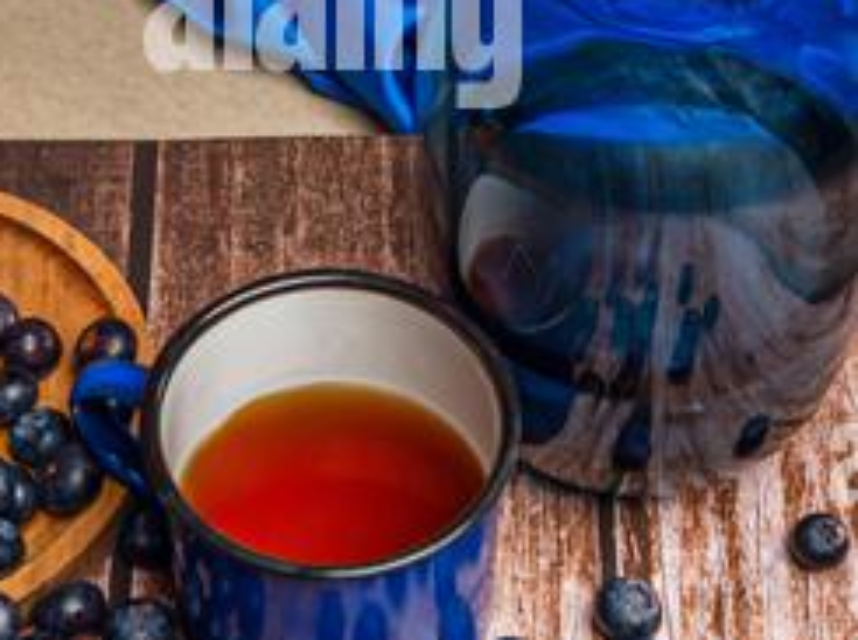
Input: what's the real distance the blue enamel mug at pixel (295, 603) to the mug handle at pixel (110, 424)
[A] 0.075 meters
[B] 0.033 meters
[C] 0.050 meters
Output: [A] 0.075 meters
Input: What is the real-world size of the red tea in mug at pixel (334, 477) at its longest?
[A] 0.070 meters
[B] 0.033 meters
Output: [A] 0.070 meters
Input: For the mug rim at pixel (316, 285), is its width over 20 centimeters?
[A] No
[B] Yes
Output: [A] No
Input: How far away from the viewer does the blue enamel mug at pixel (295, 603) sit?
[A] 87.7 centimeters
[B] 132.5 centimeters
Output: [A] 87.7 centimeters
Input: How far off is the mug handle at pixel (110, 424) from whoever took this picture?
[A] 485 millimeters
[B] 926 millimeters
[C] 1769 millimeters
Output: [B] 926 millimeters
